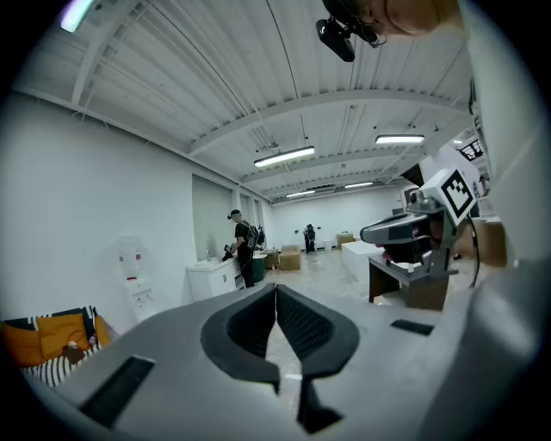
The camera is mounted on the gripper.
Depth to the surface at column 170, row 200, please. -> Roughly 1.8 m
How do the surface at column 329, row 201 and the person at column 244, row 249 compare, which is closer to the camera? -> The person at column 244, row 249
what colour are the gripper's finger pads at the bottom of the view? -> the finger pads are black.
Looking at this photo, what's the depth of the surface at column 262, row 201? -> Roughly 5.3 m
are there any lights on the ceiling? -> yes, several are on.
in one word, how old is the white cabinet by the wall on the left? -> unknown
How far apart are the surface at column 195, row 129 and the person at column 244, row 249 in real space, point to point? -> Roughly 2.3 m
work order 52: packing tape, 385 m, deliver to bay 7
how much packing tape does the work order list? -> it lists 385 m of packing tape.
